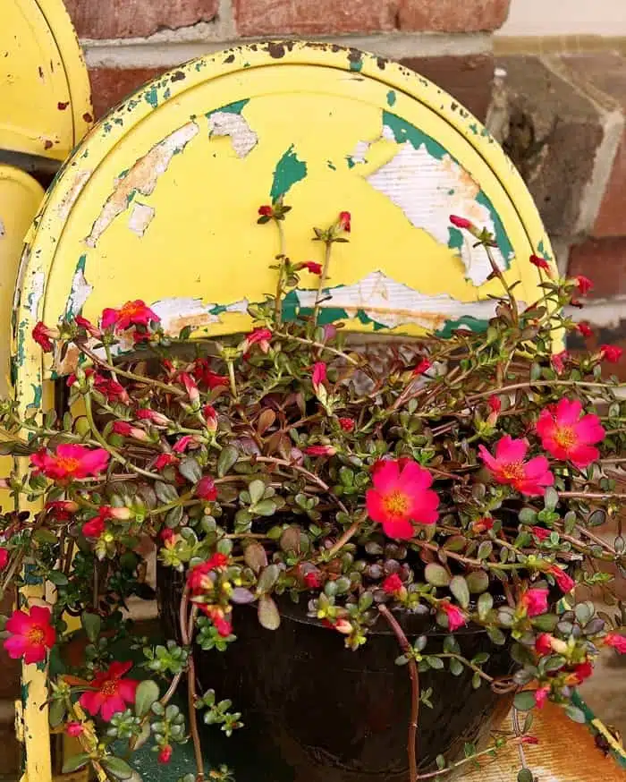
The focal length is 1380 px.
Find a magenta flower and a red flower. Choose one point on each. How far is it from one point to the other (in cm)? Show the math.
Magenta flower: pixel (518, 467), depth: about 67.6 cm
Red flower: pixel (401, 497), depth: about 64.6 cm
Difference across the image: about 6.0 cm
Depth difference = 67.6 - 64.6 = 3.0 cm
Total distance = sqrt(difference across the image^2 + depth difference^2) = sqrt(6.0^2 + 3.0^2) = 6.7 cm
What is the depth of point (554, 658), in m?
0.65
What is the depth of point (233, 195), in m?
0.80
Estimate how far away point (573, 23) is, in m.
1.00
